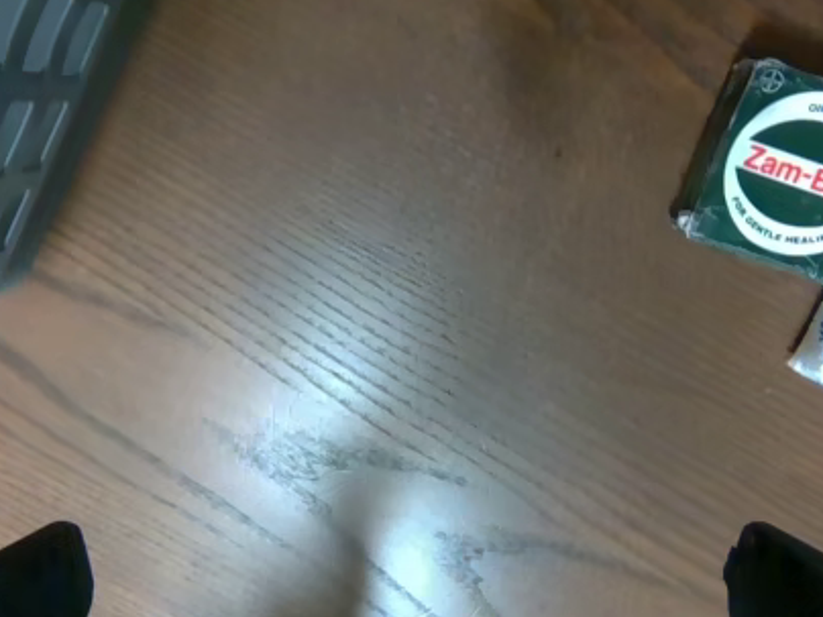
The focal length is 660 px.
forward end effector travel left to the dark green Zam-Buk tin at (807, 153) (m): 0.160
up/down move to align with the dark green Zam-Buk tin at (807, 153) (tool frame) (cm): 2.7 up
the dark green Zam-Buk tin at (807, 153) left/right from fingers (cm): 14.1 to the right
